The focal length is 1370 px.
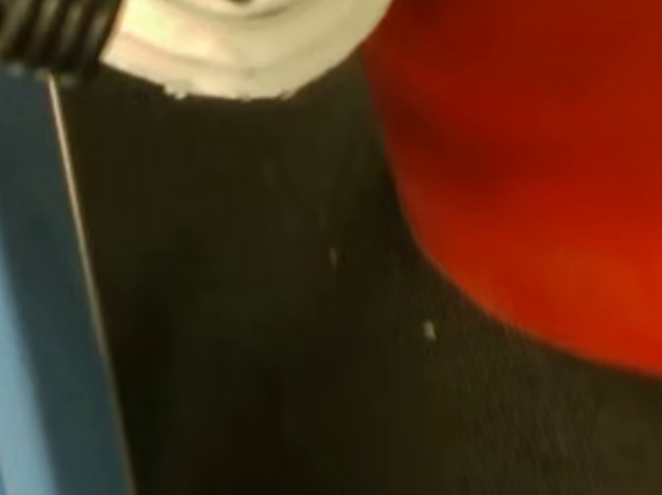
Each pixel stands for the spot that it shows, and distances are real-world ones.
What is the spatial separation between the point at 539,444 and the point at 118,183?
0.251ft

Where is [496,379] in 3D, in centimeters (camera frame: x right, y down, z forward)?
(1.8, 1.4, 14.7)

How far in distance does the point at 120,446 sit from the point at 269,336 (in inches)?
1.61

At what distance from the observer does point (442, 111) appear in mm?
141

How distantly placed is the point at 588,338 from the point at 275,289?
4.0 cm

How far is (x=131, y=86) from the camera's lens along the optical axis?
0.205 metres

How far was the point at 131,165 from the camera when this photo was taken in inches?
7.54

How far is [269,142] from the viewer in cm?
18.7

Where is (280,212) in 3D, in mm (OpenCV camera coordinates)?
(-6, -4, 176)

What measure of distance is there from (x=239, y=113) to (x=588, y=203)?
0.072 meters

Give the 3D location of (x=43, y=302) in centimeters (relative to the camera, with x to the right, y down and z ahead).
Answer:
(-2.4, 0.5, 11.4)

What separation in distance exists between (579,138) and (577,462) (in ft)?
0.107

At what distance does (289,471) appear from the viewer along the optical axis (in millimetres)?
145

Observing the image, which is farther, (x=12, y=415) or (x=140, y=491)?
(x=140, y=491)

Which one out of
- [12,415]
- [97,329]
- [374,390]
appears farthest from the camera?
[374,390]

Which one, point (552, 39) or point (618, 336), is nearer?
point (552, 39)

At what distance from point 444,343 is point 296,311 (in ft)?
0.065

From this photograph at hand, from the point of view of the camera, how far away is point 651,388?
0.141 meters

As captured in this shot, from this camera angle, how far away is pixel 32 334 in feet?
0.357

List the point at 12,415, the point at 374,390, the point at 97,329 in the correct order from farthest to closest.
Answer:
the point at 374,390 → the point at 97,329 → the point at 12,415

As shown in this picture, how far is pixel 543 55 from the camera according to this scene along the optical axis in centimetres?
12.4

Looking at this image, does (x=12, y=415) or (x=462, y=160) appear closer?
(x=12, y=415)

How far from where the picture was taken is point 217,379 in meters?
0.158
